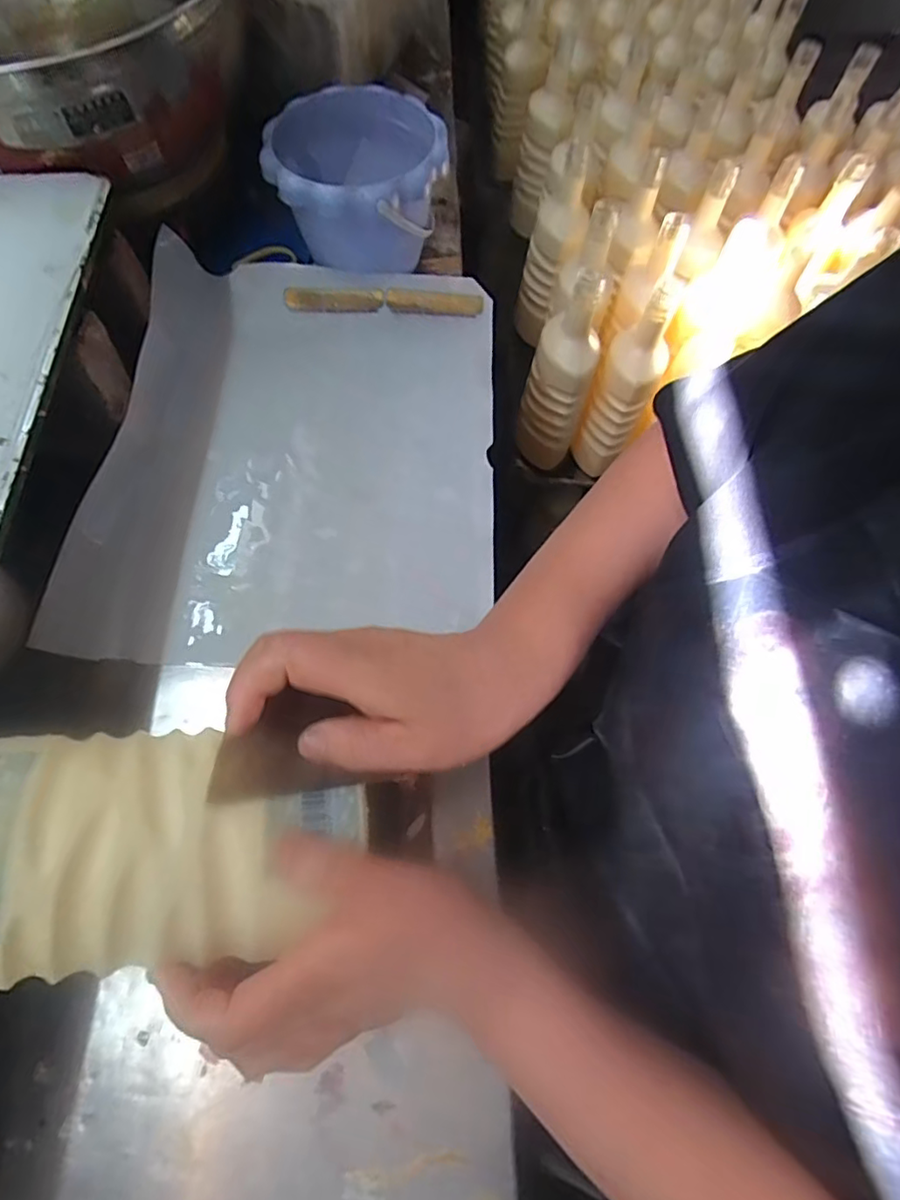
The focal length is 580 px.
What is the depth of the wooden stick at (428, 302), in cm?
56.8
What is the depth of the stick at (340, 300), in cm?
56.6
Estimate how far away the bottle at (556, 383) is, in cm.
70.3
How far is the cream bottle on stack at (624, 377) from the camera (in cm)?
71.9
